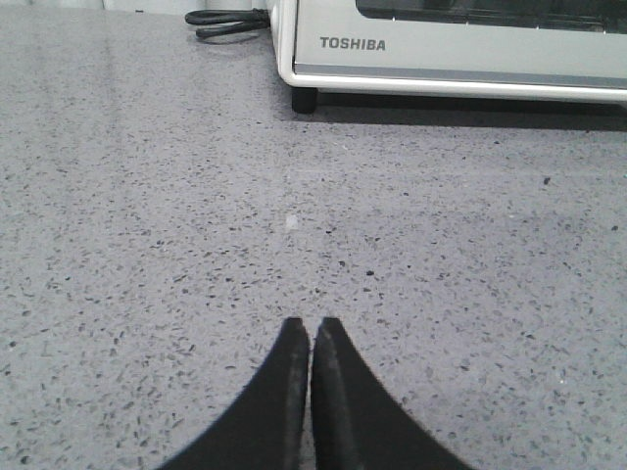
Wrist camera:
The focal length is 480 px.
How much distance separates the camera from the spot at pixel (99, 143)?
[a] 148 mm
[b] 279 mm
[b] 279 mm

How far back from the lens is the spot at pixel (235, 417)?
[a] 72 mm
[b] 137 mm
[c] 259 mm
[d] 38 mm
[a] 72 mm

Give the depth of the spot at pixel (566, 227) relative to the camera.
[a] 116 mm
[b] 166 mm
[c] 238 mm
[c] 238 mm

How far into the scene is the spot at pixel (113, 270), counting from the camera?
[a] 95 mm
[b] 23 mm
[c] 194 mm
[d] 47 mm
[c] 194 mm

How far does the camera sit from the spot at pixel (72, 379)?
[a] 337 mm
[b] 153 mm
[b] 153 mm

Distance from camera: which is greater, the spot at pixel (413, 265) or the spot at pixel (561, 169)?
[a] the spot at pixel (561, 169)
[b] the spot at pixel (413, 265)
[a] the spot at pixel (561, 169)

